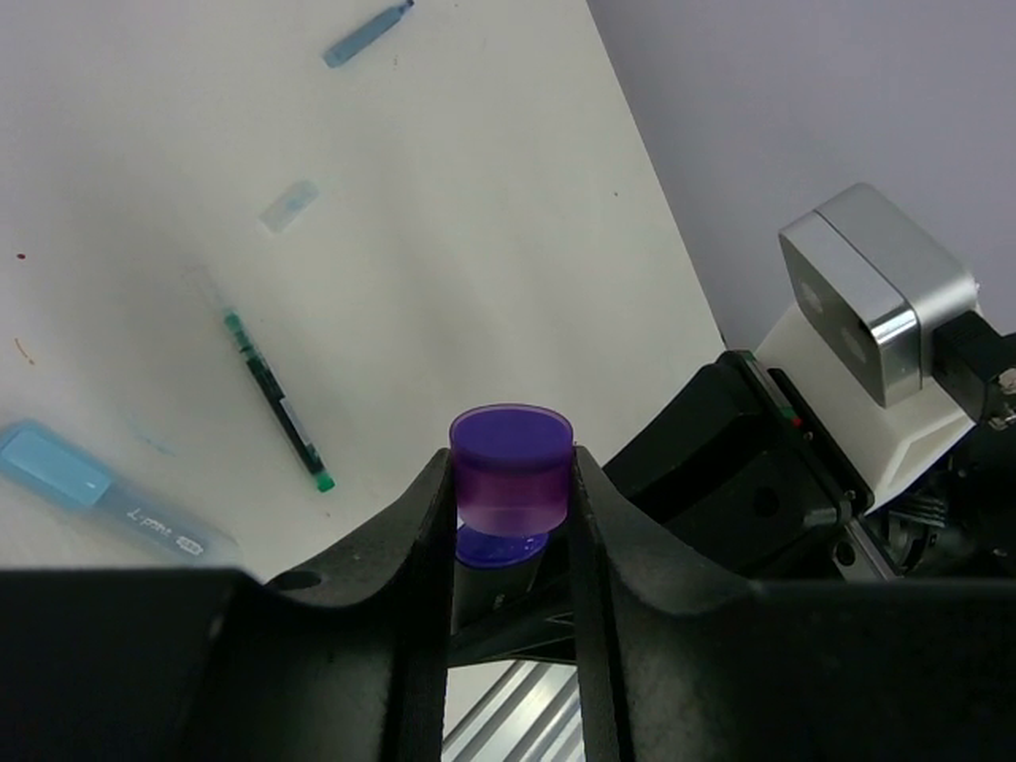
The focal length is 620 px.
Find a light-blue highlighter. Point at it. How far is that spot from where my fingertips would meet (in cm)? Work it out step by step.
Where the fingertips would meet: at (509, 462), depth ~ 14.9 cm
Light-blue highlighter: at (88, 489), depth ~ 27.4 cm
Ahead = object depth - fingertip depth = 27.4 - 14.9 = 12.5 cm
Right of the fingertips ~ -18.9 cm
Down from the fingertips ~ 2.8 cm
Distance = sqrt(ahead**2 + right**2 + down**2) = sqrt(12.5**2 + (-18.9)**2 + 2.8**2) = 22.8 cm
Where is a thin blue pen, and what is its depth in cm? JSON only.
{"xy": [367, 32], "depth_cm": 43.9}
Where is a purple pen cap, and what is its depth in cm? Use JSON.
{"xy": [510, 467], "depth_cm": 12.9}
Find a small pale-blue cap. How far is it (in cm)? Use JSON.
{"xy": [289, 207], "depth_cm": 37.9}
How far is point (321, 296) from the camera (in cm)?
38.4
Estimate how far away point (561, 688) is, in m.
0.456
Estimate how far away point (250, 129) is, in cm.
37.1
